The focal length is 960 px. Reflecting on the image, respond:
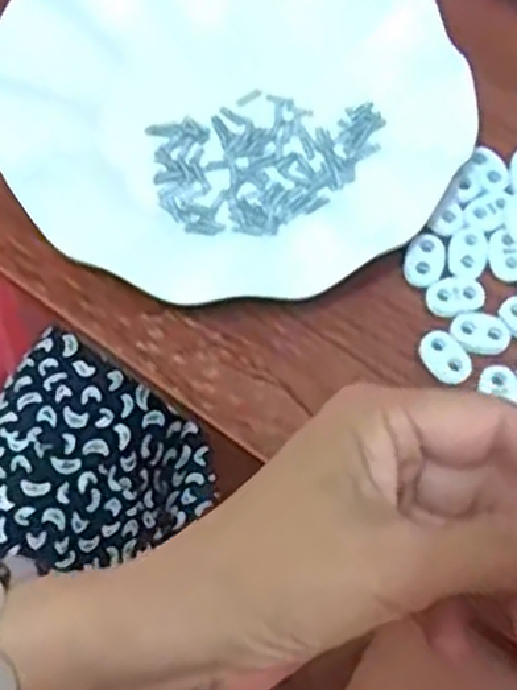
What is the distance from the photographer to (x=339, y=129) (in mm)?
411

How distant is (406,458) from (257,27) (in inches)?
9.28

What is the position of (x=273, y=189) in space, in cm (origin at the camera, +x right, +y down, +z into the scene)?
(0.6, -6.2, 40.0)

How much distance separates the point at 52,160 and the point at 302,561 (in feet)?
0.706

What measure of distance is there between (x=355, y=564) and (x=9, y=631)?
94 millimetres

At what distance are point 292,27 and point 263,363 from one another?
6.04 inches

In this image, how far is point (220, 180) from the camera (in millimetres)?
402

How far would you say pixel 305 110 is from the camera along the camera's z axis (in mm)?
417

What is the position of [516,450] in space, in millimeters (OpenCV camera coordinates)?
(74, 30, 272)

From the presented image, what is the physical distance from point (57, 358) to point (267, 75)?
0.580 ft

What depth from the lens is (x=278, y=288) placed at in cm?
36.3

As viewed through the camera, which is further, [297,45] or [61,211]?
[297,45]

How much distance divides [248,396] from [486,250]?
112 mm

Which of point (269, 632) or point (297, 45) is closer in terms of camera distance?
point (269, 632)

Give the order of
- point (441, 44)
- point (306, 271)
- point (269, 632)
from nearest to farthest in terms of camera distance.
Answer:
point (269, 632) < point (306, 271) < point (441, 44)

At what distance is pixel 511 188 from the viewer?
1.306 ft

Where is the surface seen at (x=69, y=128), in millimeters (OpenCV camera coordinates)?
(-76, -86, 403)

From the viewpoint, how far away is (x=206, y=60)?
42.9 centimetres

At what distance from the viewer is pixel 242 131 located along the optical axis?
1.355 ft

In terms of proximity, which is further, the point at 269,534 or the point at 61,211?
the point at 61,211

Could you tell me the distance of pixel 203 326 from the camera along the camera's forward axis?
0.381 metres

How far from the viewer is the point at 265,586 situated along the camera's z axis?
24.2cm

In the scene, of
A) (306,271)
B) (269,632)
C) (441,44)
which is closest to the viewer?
(269,632)
